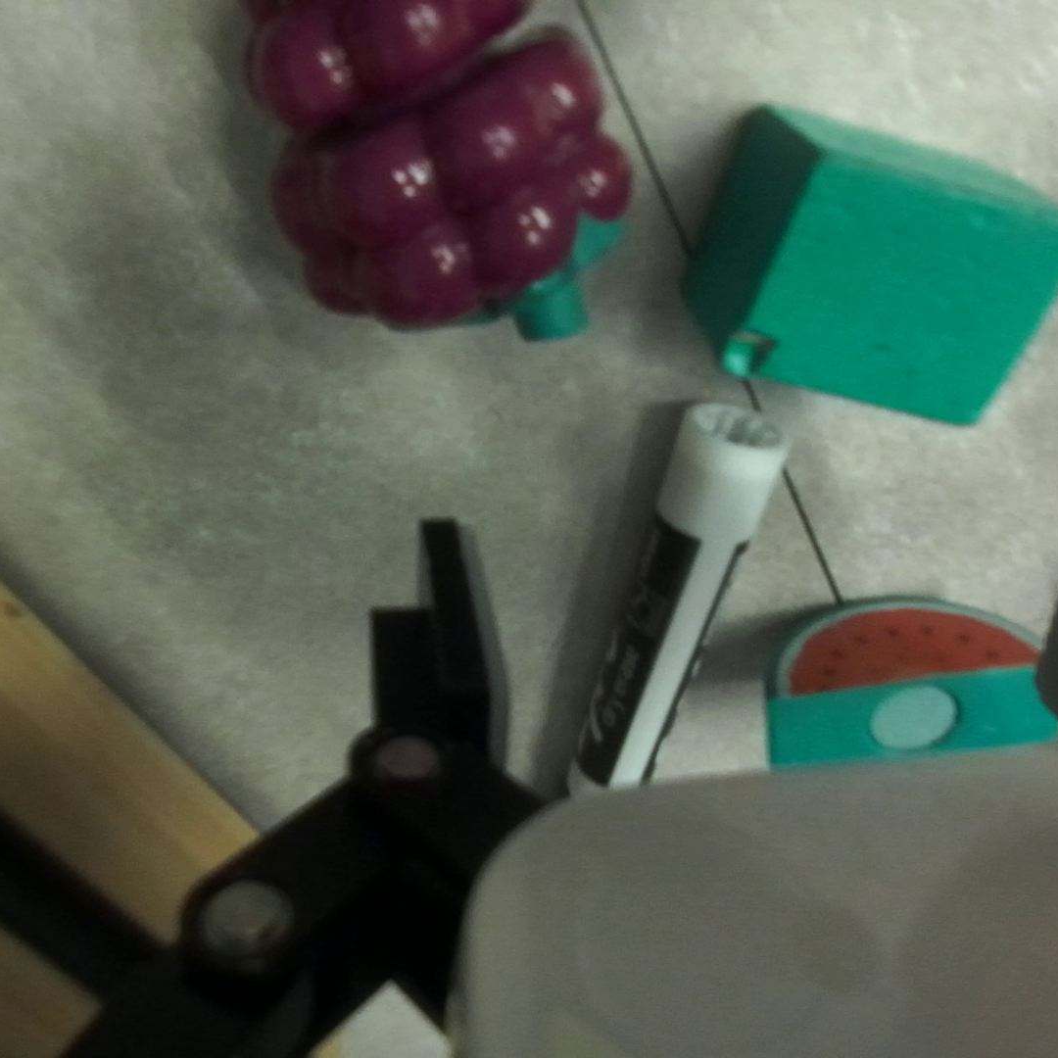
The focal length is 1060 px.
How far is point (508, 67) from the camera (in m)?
0.128
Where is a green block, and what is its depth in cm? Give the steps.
Position in the image: (883, 263)
Edge pixels: (707, 224), (1040, 321)
Size in pixels = √((1040 − 707)² + (321 − 224)²) = 347 px
True size ≈ 4.9 cm
Distance from the camera = focal length × true size ÷ size in pixels = 1060 × 4.9 ÷ 347 = 15.0 cm
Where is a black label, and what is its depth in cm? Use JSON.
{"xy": [667, 556], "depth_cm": 19.3}
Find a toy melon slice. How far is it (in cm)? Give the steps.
Position in the image: (889, 641)
Edge pixels: (780, 655), (1016, 625)
Size in pixels = √((1016 − 780)² + (655 − 625)²) = 238 px
True size ≈ 4.4 cm
Distance from the camera = focal length × true size ÷ size in pixels = 1060 × 4.4 ÷ 238 = 19.6 cm
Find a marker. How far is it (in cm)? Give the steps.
Position in the image: (733, 446)
Edge pixels: (629, 591), (713, 618)
Size in pixels = √((713 − 629)² + (618 − 591)²) = 88 px
True size ≈ 1.6 cm
Distance from the camera = focal length × true size ÷ size in pixels = 1060 × 1.6 ÷ 88 = 19.3 cm
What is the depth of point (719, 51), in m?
0.159
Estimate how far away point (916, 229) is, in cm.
14.0
